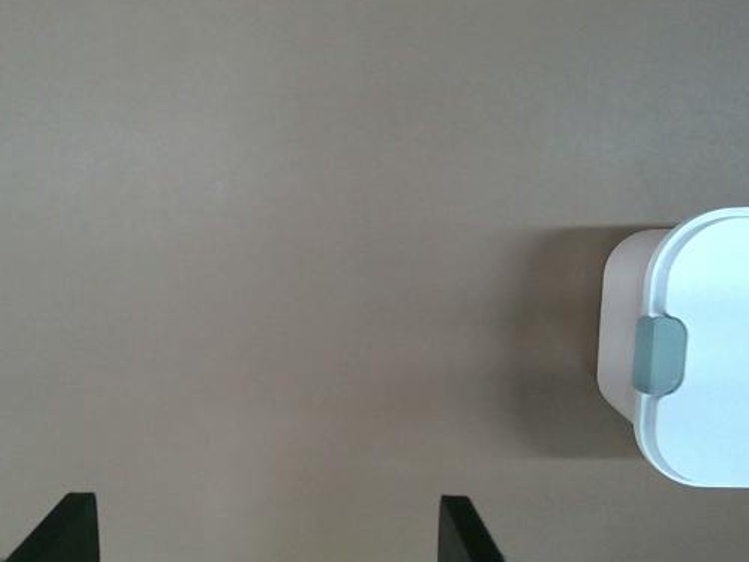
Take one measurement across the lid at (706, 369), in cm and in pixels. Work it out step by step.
Physical size: about 22.7 cm
Edge pixels: (706, 215), (706, 484)
Size in the image = 484 - 215 = 269 px
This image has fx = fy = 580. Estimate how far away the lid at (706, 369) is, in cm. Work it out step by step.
Depth = focal length * physical size / size in the image = 580 * 22.7 / 269 = 48.9 cm
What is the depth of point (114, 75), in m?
0.600
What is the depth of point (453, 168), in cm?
60.5
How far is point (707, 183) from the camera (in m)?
0.600
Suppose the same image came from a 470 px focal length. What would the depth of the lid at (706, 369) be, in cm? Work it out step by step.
Depth = focal length * physical size / size in the image = 470 * 22.7 / 269 = 39.7 cm
